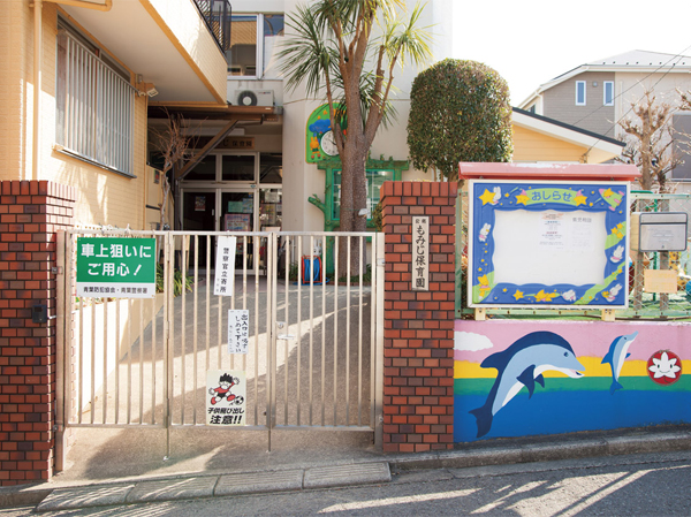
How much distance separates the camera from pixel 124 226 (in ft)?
27.8

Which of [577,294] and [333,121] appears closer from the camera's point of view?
[577,294]

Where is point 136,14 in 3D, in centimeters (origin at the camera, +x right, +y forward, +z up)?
(-278, 662, 325)

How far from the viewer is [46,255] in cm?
395

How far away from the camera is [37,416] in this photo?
13.0ft

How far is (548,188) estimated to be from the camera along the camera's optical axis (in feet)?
13.6

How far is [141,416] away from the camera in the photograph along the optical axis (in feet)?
13.4

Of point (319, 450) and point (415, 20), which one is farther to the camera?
point (415, 20)

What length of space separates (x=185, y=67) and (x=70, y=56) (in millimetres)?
2040

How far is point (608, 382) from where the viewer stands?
425cm

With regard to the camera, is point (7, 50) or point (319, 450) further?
point (7, 50)

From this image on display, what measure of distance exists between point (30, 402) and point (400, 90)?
956 centimetres

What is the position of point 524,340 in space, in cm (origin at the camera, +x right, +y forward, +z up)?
(151, 420, -69)

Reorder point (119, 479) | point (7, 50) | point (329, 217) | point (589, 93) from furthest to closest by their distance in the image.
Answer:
point (589, 93)
point (329, 217)
point (7, 50)
point (119, 479)

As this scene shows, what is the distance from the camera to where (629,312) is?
4.52 metres

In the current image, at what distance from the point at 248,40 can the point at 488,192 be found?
11.0m

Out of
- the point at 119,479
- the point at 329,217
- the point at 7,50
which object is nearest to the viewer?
the point at 119,479

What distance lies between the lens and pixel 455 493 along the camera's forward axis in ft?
11.6

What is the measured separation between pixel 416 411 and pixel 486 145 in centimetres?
719

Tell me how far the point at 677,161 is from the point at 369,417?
17636 millimetres

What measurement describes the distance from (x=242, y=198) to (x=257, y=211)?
0.56 meters

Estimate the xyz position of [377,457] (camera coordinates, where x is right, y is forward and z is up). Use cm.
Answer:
(26, 403, -161)

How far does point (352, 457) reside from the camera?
4.05 meters
